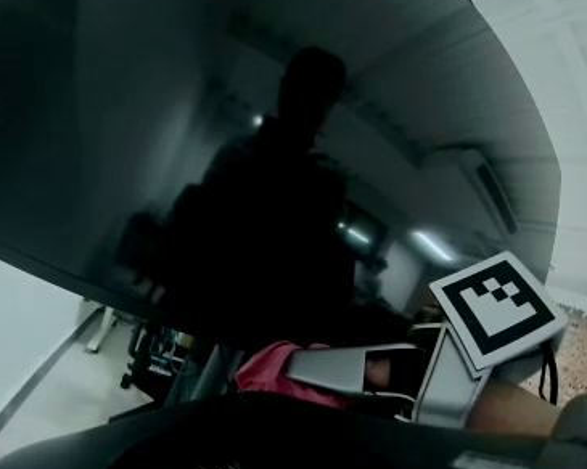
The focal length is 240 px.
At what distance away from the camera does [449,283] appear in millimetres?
147

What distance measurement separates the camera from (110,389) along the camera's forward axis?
88.7 cm

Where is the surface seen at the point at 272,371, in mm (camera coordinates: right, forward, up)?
(-13, 174, -108)

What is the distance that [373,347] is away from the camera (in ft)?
0.49

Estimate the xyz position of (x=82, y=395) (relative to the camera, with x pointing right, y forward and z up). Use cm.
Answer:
(-99.3, 74.0, -79.3)

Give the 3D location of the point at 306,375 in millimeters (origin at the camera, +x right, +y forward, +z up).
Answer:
(13, 160, -100)

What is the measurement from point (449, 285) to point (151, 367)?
3.001ft

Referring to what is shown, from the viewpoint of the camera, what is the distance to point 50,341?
75.2cm

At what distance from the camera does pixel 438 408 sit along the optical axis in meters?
0.10

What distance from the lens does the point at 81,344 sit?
1052 millimetres

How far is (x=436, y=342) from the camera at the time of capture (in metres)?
0.12

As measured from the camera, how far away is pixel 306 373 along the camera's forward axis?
0.16 m

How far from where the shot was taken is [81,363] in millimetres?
917
